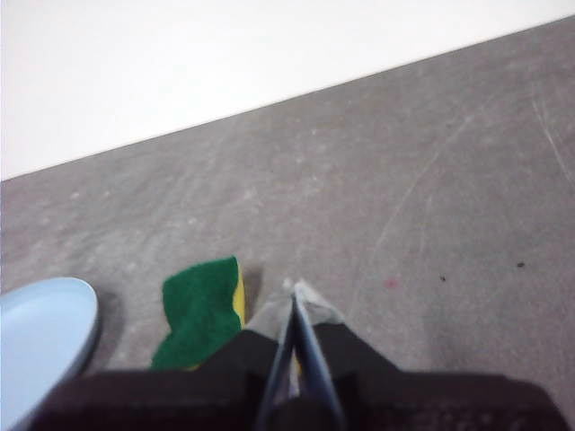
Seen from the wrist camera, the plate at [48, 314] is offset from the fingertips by 24.6 centimetres to the left.
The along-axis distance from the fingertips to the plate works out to 22.9 centimetres.
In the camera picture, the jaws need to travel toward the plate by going down.
